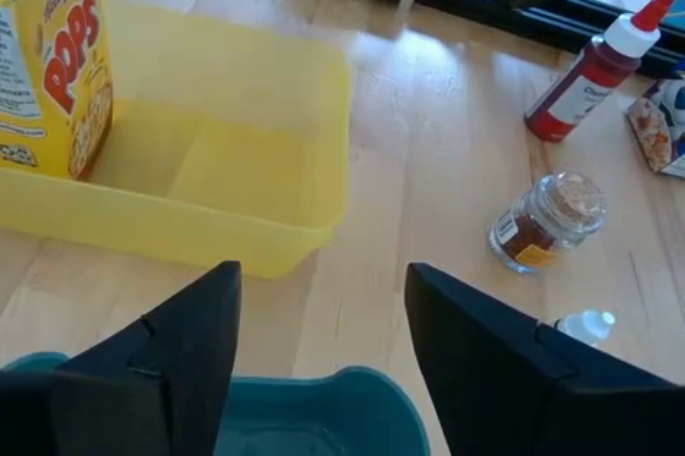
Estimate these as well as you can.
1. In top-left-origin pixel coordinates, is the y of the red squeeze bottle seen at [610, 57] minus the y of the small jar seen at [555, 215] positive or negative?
negative
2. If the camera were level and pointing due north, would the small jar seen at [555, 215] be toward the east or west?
east
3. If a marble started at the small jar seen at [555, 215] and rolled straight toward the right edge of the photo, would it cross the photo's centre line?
no
